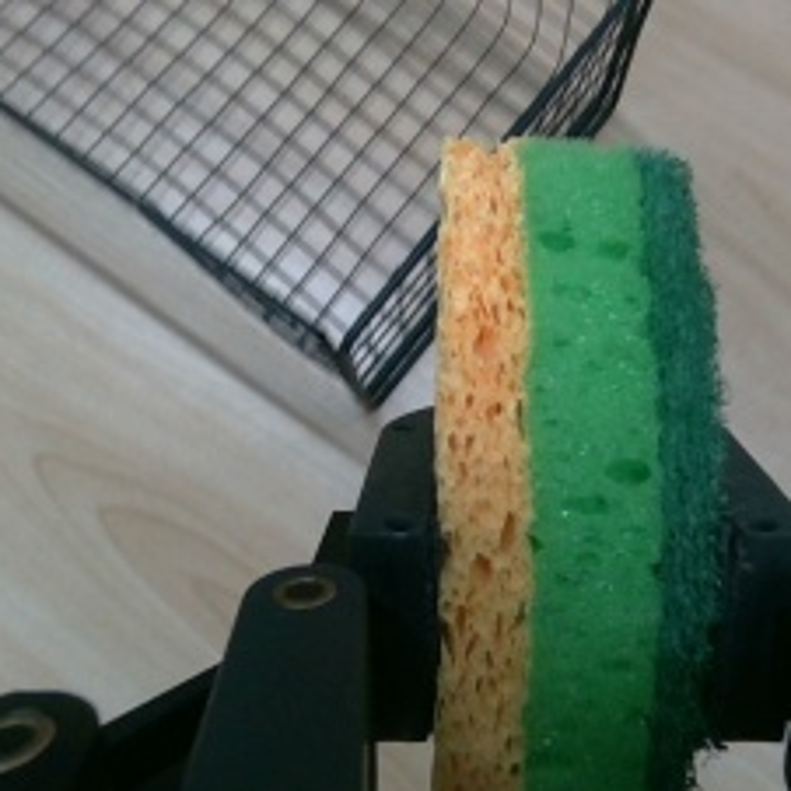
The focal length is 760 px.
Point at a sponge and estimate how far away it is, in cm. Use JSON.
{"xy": [575, 390], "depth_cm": 7.4}
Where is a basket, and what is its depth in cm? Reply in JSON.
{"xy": [257, 113], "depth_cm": 27.3}
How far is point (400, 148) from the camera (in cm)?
27.1
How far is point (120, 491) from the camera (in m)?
0.247
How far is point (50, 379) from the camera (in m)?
0.253
